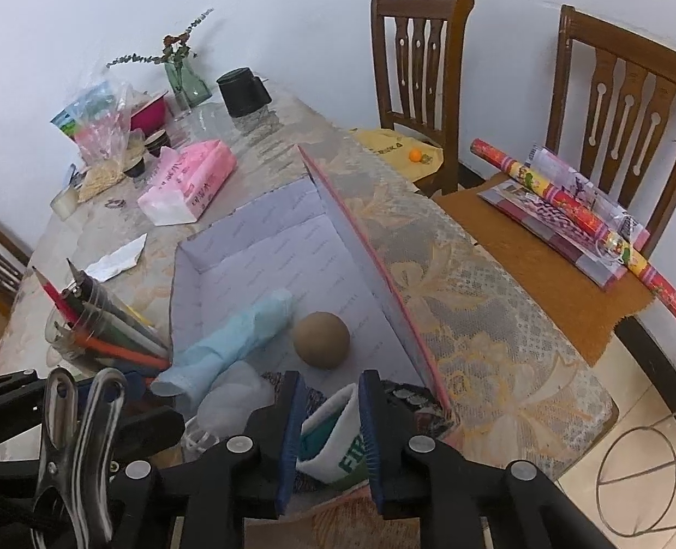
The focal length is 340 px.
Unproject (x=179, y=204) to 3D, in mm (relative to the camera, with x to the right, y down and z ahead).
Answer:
(-216, -99, 417)

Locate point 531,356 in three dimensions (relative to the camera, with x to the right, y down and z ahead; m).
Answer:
(0.145, 0.060, 0.216)

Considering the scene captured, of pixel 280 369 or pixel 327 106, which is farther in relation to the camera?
pixel 327 106

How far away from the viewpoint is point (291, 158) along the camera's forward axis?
491mm

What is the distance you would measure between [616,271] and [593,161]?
0.27m

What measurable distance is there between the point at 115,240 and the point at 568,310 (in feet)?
2.65

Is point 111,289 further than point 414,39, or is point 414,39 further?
point 414,39

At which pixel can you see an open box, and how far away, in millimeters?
(246, 250), 364 millimeters

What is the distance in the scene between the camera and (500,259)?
603mm

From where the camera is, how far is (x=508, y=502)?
5.6cm

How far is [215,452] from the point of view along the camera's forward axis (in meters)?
0.07

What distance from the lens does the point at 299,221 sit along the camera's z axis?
36.7 cm

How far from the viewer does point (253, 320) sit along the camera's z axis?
9.26 inches

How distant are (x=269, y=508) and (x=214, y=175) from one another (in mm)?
480

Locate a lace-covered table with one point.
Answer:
(486, 309)

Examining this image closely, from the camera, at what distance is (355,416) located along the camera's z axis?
172 mm

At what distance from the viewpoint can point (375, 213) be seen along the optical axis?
36.0 cm

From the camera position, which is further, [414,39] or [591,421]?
[414,39]

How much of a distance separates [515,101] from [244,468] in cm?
116.6
